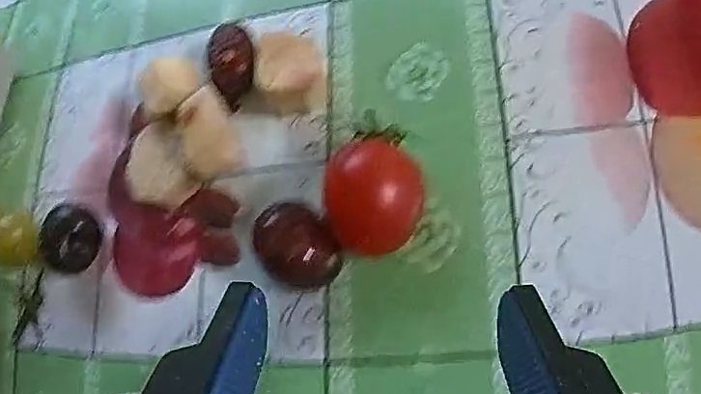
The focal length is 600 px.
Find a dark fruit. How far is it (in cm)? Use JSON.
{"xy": [295, 245], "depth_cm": 17.2}
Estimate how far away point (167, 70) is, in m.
0.209
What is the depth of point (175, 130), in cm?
20.5
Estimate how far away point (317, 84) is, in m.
0.205
